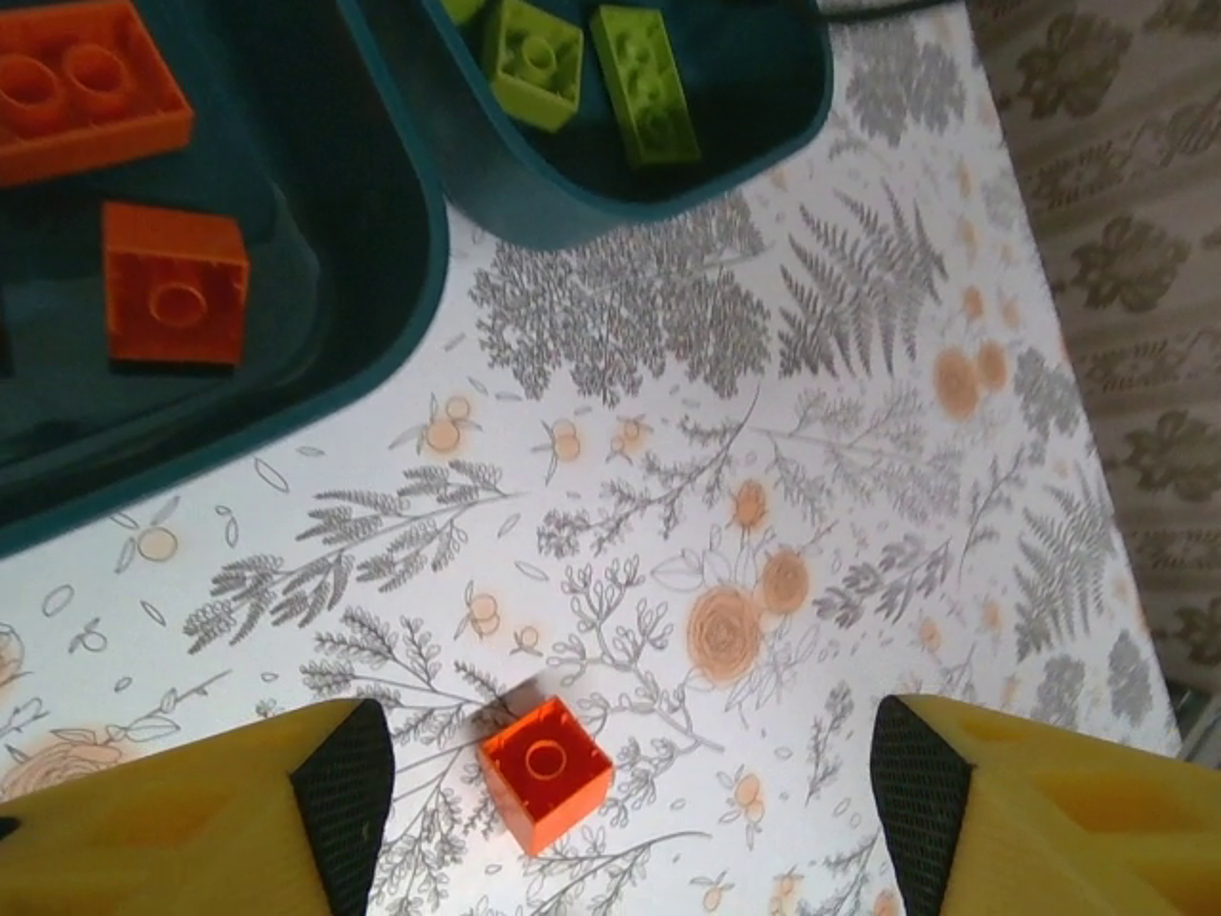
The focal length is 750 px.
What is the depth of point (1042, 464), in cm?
45.9
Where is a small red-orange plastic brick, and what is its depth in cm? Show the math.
Position in the image: (544, 770)
Endpoints: (513, 723), (578, 821)
Size in the image = √((578 - 513)² + (821 - 723)²) = 118 px
Actual size ≈ 3.7 cm
Depth = focal length · actual size / size in the image = 750 · 3.7 / 118 = 23.5 cm
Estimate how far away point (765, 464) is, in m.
0.332
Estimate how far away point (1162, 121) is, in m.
0.470
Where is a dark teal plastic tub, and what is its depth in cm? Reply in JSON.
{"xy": [573, 207], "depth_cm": 21.7}
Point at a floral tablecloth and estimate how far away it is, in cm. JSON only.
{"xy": [859, 478], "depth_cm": 36.6}
